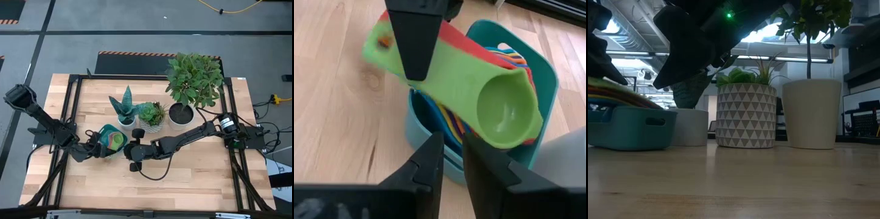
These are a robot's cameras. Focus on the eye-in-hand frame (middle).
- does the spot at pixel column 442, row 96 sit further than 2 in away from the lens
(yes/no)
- yes
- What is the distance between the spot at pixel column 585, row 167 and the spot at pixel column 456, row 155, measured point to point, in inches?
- 3.8 in
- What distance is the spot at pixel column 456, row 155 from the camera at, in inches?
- 6.2 in
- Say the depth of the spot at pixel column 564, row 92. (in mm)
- 313 mm
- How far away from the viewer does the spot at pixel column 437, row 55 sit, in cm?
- 12.3 cm
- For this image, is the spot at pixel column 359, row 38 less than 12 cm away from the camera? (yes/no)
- no
